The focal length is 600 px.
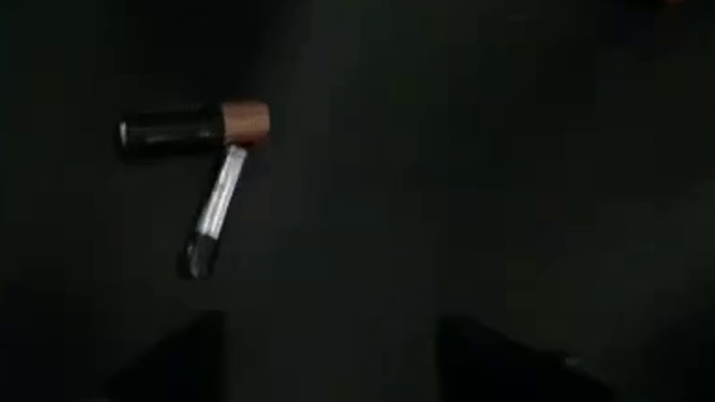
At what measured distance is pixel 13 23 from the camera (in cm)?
17.7

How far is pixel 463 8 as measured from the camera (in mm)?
264

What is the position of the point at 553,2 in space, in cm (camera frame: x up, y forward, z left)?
(8.9, 28.9, -8.7)

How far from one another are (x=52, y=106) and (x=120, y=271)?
5.7 cm

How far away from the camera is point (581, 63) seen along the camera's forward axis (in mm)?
292

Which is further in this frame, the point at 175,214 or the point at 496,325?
the point at 496,325

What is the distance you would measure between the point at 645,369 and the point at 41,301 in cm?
25.4

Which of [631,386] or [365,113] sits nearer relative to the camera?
[365,113]

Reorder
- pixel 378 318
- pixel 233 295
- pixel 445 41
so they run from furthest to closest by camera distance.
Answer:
pixel 445 41
pixel 378 318
pixel 233 295

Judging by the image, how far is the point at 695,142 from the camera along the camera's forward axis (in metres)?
0.321

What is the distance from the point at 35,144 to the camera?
0.174m

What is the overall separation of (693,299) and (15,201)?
11.71 inches

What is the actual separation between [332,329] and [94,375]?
0.082m

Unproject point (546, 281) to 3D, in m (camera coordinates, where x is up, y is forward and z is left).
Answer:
(-0.034, 0.262, -0.078)

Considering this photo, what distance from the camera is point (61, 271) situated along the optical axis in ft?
0.563

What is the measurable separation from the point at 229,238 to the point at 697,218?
0.776 ft

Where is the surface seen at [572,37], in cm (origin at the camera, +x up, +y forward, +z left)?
(7.4, 29.1, -9.6)

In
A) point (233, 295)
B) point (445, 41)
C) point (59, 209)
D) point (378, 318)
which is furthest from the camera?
point (445, 41)

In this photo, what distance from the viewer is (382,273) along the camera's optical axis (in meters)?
0.225

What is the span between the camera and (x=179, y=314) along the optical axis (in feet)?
0.613

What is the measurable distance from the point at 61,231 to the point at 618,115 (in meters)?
0.249

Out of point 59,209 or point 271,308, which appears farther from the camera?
point 271,308

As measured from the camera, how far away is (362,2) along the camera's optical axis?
9.44 inches
